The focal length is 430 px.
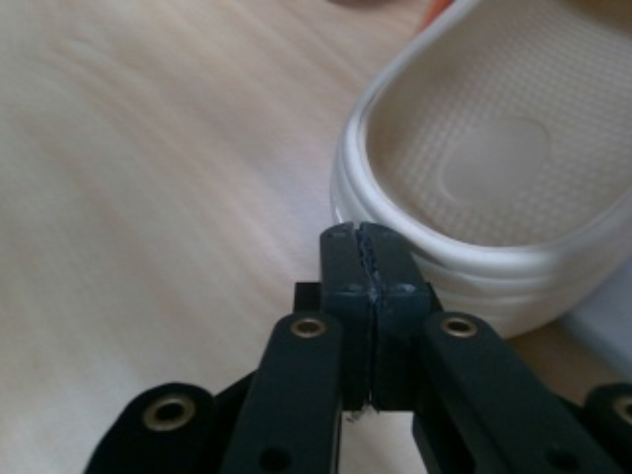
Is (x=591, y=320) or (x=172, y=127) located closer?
(x=591, y=320)

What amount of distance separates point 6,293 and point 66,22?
17.2 cm

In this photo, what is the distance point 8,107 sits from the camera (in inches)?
9.08

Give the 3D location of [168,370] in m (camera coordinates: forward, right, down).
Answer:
(0.156, -0.053, 0.048)

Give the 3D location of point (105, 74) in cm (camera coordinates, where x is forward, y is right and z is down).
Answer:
(23.2, -11.3, -8.8)

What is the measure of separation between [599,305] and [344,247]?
0.313 ft

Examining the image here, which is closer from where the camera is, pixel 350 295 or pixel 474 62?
pixel 350 295

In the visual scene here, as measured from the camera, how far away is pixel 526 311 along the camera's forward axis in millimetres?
115

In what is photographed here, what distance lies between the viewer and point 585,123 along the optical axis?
0.475 feet

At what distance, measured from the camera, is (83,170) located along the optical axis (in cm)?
20.4

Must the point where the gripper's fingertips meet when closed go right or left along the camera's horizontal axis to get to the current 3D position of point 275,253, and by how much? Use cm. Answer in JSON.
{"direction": "left", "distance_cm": 2.7}

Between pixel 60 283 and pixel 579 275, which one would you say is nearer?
pixel 579 275

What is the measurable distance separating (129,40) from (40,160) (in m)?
0.086

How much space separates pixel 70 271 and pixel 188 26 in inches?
5.88

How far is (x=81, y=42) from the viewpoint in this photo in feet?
0.812

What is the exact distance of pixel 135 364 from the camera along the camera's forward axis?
159mm

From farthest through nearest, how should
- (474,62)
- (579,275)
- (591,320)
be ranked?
(474,62), (591,320), (579,275)

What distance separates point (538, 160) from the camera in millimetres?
141

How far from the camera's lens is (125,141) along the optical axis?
208 millimetres

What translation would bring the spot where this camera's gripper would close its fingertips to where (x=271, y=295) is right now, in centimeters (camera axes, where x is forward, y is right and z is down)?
(5.1, -2.7, 1.6)

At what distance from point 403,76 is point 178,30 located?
0.153 meters

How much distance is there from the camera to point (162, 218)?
18.6cm

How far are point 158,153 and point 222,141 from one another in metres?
0.031

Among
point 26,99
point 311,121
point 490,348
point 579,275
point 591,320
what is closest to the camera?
point 490,348

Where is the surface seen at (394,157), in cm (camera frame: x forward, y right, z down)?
(15.3, 2.8, -2.9)

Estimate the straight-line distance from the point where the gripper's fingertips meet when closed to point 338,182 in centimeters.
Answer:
3.8

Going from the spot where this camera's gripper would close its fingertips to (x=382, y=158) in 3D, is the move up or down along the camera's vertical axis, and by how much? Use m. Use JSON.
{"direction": "up", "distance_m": 0.034}
